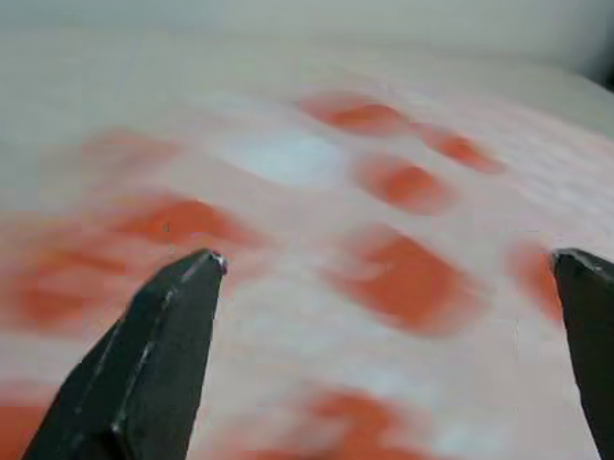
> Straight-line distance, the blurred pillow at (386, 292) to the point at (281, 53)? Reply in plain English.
74.7 cm or so.
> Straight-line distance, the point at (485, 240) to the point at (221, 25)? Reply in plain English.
73.7 cm or so.
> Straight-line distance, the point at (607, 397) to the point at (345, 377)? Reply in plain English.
10.5 cm or so.
